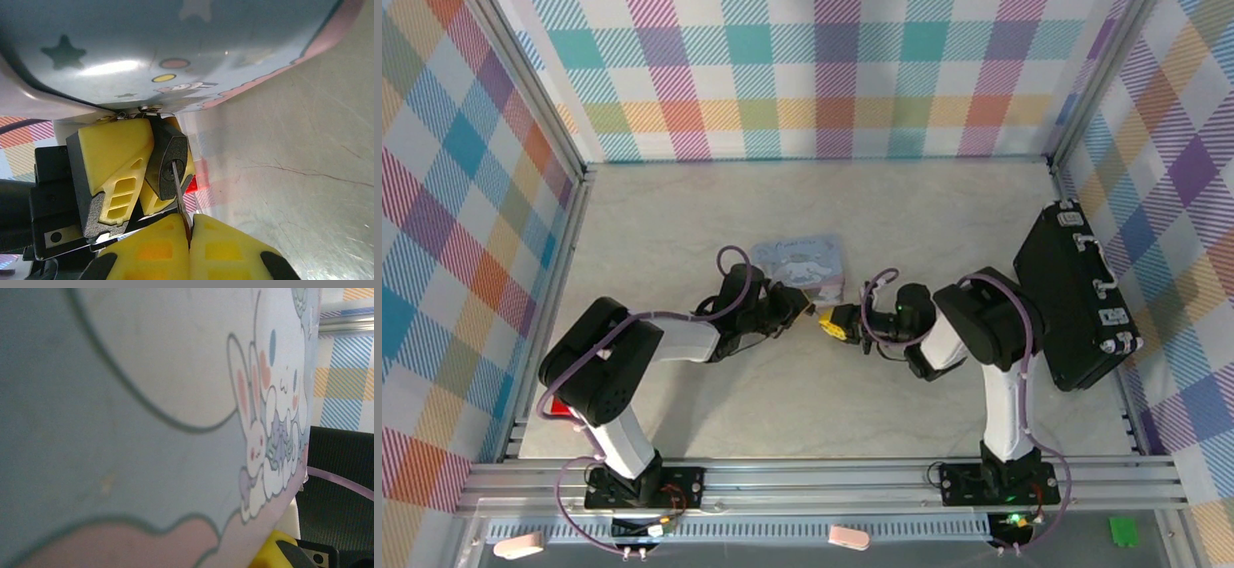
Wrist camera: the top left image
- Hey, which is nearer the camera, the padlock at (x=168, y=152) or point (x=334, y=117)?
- Point (x=334, y=117)
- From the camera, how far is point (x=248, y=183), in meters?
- Roughly 0.166 m
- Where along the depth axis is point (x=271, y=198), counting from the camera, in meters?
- Roughly 0.131 m
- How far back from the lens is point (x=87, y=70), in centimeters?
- Roughly 4.9 cm
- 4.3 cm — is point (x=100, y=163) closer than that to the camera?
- No
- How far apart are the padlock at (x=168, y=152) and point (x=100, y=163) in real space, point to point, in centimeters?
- Roughly 3.1 cm
